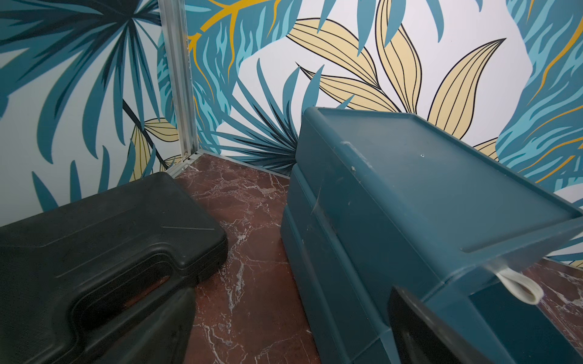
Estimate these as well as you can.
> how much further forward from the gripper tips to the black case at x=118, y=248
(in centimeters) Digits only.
12.0
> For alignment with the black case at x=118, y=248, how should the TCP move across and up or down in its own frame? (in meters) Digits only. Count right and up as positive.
[-0.205, -0.088]
